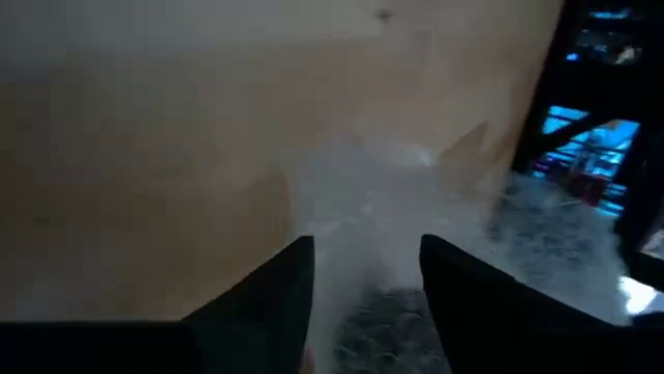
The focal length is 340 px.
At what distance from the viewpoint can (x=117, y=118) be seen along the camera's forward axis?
0.075 metres

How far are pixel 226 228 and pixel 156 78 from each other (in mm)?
52

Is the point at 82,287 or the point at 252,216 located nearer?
the point at 82,287

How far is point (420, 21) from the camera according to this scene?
0.180m

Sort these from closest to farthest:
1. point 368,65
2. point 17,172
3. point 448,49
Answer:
1. point 17,172
2. point 368,65
3. point 448,49

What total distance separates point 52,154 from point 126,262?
3.3 cm

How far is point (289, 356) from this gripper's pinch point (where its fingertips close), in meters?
0.047

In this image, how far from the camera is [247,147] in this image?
109 millimetres

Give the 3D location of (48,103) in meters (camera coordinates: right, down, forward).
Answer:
(-0.054, -0.016, 0.064)

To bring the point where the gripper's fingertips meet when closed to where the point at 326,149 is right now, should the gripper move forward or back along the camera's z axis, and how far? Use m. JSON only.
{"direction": "forward", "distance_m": 0.037}

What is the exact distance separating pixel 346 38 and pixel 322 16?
1.9 cm

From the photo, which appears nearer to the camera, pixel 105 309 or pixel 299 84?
pixel 105 309

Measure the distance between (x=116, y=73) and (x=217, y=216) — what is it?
0.050 metres

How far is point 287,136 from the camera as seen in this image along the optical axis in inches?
4.89

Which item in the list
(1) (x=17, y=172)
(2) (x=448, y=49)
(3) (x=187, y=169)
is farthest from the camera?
(2) (x=448, y=49)

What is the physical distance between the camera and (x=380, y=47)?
0.514 feet

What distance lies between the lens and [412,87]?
0.630 feet

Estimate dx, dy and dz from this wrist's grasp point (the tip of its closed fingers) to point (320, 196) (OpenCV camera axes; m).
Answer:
(-0.016, -0.015, 0.043)

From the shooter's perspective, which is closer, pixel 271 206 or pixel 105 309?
pixel 105 309

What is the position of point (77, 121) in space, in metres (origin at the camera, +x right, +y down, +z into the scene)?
(-0.053, -0.014, 0.068)

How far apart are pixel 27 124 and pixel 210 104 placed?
0.040 metres

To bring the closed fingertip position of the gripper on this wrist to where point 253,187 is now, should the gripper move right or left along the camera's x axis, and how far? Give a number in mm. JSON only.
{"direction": "left", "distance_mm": 38}

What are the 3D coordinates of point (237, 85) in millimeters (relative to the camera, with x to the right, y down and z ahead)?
(-28, -30, 98)

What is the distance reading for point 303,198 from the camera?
14.3 centimetres

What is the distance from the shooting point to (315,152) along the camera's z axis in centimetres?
14.1

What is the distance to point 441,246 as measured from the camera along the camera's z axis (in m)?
0.092
